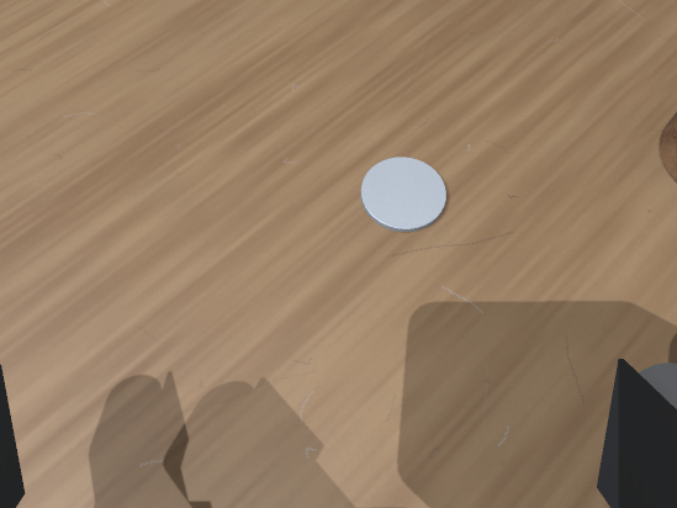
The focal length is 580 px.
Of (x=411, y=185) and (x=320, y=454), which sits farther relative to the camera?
(x=411, y=185)

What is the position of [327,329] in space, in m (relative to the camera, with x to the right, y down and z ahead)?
(-0.003, 0.018, 0.141)

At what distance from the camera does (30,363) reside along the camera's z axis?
0.135m

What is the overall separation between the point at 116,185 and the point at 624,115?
0.478 feet

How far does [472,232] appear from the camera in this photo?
15.3cm

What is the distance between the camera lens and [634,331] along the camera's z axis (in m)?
0.142

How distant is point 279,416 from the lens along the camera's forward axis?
13.1 cm

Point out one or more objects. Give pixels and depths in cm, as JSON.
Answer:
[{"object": "coin", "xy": [403, 194], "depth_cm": 15.6}]

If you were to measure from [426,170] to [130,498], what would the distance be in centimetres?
10.7

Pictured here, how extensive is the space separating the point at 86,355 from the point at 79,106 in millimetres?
77

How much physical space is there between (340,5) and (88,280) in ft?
0.387

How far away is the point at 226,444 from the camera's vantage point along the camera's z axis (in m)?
0.128

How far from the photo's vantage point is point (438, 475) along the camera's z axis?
0.127 metres

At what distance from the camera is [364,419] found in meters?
0.132

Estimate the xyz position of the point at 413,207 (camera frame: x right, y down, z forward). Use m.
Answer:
(0.020, -0.012, 0.154)

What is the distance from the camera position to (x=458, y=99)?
17.3cm

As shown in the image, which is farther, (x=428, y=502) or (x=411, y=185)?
(x=411, y=185)
